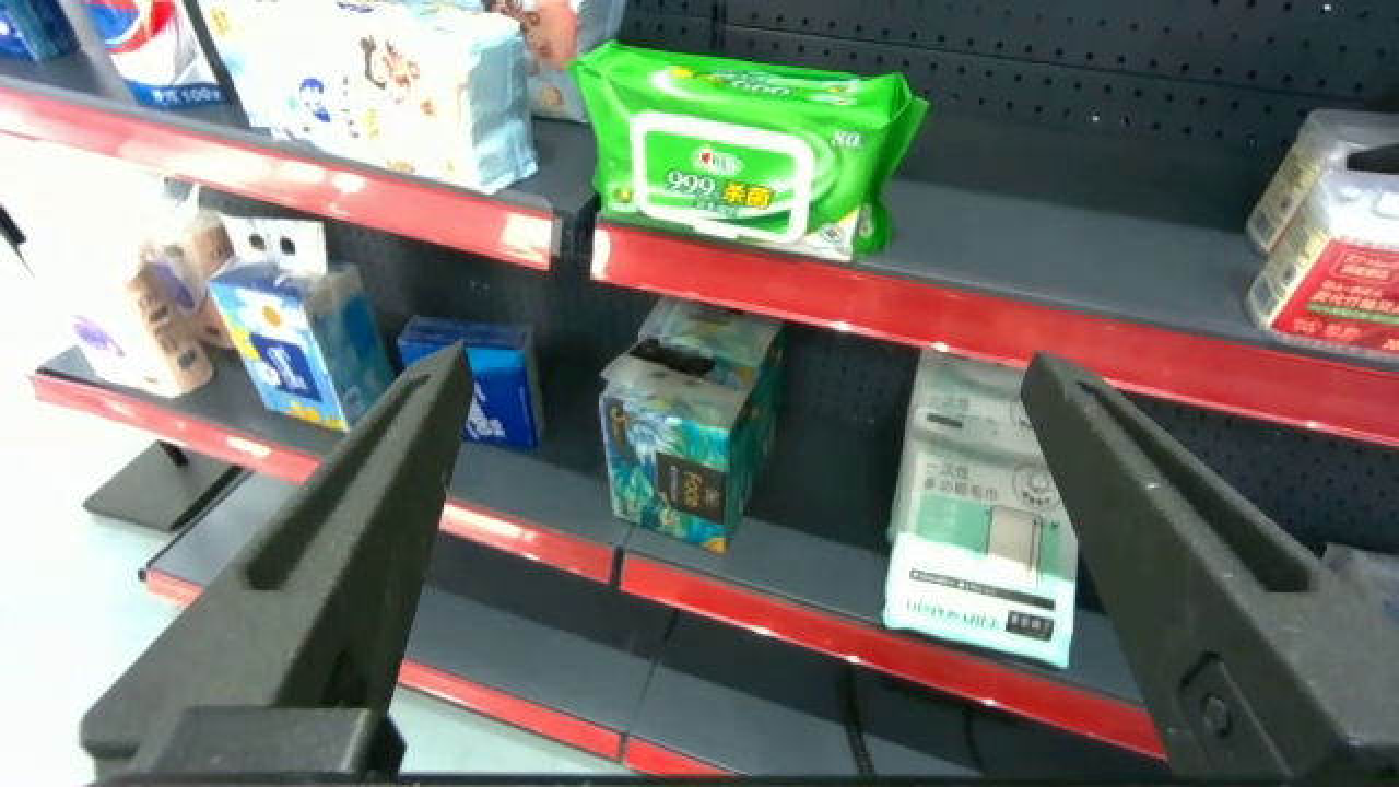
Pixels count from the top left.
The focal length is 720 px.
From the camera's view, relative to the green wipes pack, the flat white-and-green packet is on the right.
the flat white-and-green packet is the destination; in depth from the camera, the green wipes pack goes farther
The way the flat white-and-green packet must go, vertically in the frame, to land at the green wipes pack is up.
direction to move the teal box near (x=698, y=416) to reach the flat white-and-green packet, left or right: right
